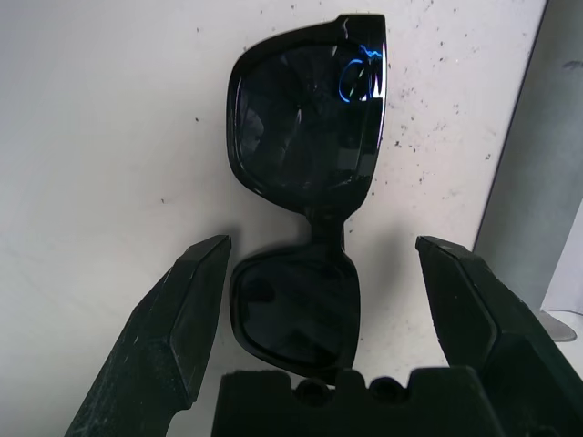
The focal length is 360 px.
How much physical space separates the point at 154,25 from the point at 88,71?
2.5cm

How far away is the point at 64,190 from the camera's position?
0.398ft

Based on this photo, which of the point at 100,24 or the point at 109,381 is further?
the point at 100,24

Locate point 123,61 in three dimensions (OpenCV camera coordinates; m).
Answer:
(-0.052, -0.049, 0.112)

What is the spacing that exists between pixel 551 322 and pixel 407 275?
0.075 m

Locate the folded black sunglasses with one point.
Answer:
(305, 182)

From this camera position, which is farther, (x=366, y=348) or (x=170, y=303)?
(x=366, y=348)

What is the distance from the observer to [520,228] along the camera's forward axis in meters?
0.146

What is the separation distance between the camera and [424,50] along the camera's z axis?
13.0 centimetres

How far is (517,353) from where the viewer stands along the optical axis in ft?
0.242

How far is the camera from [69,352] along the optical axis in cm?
14.3

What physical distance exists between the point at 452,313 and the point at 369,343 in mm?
86

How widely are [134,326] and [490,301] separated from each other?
8.0 cm

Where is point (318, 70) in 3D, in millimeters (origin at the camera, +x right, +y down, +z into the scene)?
(9, -45, 111)

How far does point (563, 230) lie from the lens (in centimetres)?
14.0

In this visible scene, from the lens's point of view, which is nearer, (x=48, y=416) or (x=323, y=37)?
(x=323, y=37)

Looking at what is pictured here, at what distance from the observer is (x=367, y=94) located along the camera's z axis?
112mm

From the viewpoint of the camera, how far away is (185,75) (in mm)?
117
